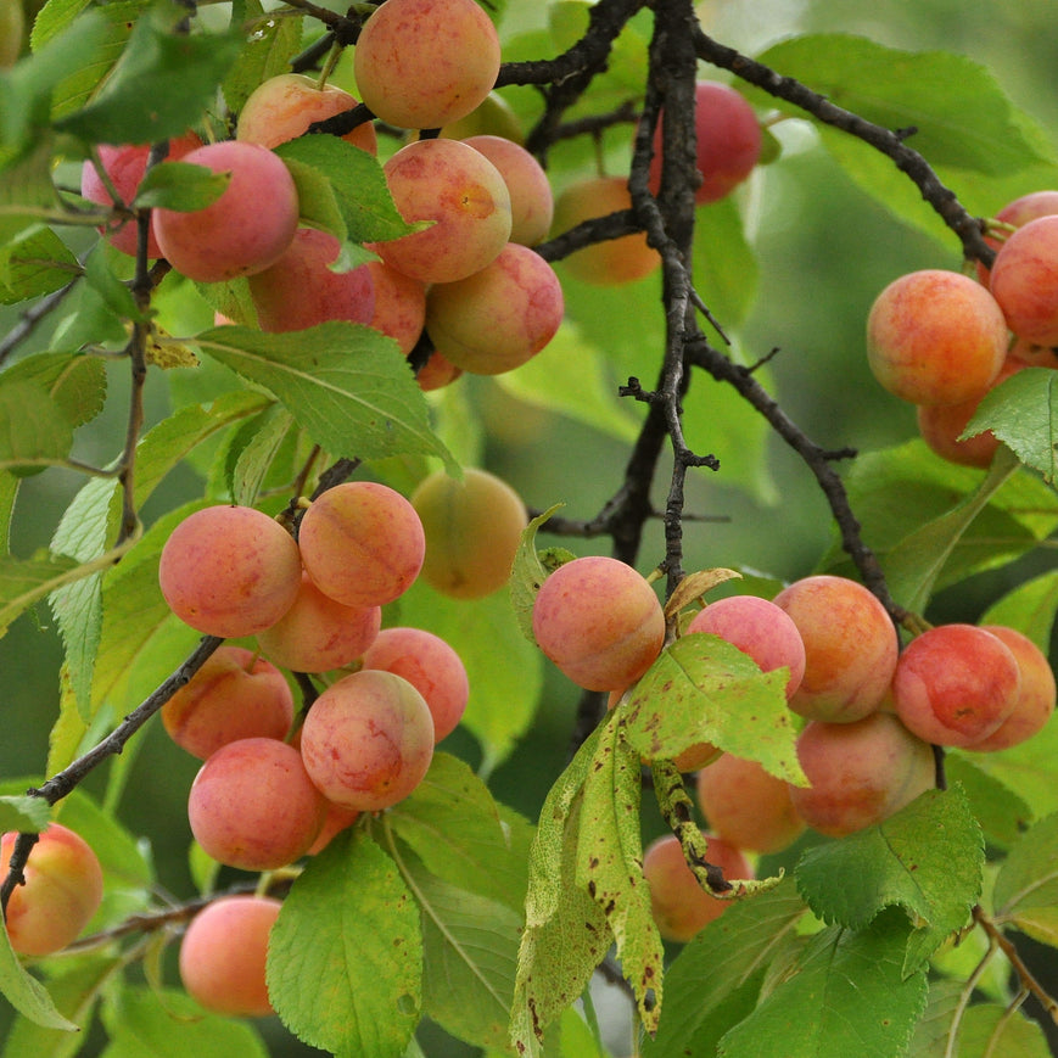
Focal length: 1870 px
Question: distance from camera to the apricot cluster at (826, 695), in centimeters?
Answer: Around 40 cm.

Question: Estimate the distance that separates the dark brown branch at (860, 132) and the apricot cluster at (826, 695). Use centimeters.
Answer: I'd say 15 cm.

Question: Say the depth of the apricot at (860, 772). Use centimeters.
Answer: Somewhere near 41 cm.

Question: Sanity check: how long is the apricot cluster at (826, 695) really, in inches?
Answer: 4 in.

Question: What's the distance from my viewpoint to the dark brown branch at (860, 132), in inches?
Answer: I'd say 18 in.

